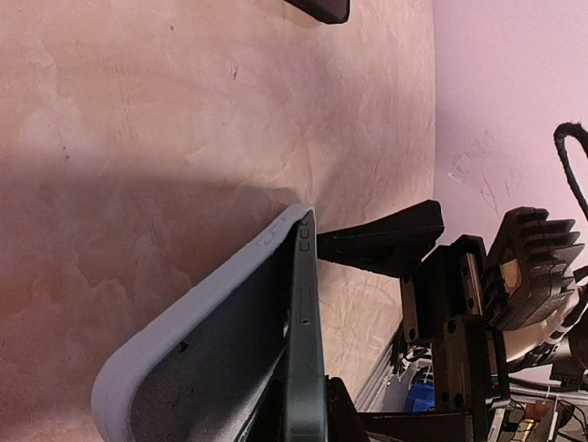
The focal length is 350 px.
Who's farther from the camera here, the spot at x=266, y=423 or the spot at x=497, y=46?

the spot at x=497, y=46

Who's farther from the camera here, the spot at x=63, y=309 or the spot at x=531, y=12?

the spot at x=531, y=12

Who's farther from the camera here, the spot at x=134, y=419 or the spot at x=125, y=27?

the spot at x=125, y=27

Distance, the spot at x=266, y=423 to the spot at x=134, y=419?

32 mm

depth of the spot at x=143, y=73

97 mm

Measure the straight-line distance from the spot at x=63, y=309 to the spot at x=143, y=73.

76 mm

